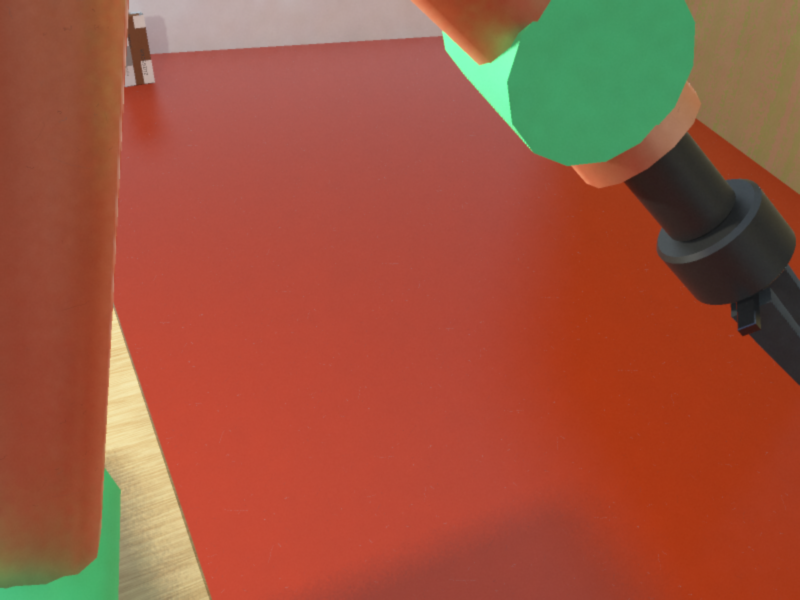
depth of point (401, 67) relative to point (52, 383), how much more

approx. 3.2 m

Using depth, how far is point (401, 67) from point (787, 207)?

approx. 1.7 m

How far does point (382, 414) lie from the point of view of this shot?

approx. 1.7 m

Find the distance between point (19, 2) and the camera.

approx. 0.2 m

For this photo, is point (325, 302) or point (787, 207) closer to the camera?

point (325, 302)

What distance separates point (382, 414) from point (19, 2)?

approx. 1.6 m

